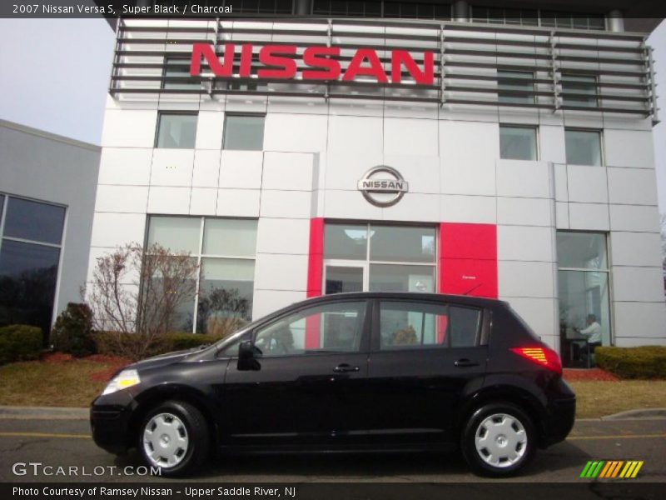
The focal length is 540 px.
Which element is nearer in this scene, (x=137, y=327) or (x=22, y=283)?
(x=137, y=327)

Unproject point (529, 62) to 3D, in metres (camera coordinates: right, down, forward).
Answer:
(5.47, -5.22, 15.13)

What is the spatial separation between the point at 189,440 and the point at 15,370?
7.90 metres

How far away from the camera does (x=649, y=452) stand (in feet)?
19.6

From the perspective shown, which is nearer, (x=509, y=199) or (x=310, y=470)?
(x=310, y=470)

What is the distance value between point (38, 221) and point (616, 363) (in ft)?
48.3

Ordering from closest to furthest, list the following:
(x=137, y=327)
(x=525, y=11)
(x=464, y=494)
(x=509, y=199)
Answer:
(x=464, y=494)
(x=137, y=327)
(x=509, y=199)
(x=525, y=11)

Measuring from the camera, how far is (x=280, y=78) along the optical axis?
14.4m

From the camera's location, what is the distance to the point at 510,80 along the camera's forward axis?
15.0 metres

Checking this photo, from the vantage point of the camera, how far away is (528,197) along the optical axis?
45.4 feet

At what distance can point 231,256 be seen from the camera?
13.8 metres

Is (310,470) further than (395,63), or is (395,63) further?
(395,63)

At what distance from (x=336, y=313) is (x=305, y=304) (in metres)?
0.31

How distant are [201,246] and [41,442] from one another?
793 centimetres

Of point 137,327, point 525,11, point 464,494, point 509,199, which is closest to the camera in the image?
point 464,494

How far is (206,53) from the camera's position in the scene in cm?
1467

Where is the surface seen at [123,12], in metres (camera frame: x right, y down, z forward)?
(-5.92, -6.72, 15.40)

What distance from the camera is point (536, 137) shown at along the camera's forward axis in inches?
578

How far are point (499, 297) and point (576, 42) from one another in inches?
304

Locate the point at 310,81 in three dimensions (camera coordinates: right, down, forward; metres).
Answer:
(-0.59, -4.48, 14.48)

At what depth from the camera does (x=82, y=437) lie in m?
6.62

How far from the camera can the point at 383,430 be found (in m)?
4.85

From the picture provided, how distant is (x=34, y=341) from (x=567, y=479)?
36.4 ft
